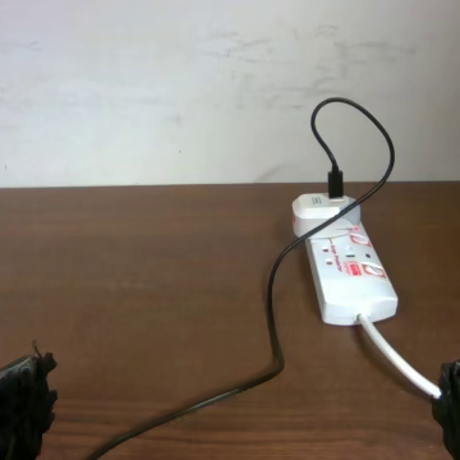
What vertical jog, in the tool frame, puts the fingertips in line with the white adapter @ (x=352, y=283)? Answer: Down: 12.6 centimetres.
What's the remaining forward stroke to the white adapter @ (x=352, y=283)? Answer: About 24.5 centimetres.
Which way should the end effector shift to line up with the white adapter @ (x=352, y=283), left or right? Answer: Right.
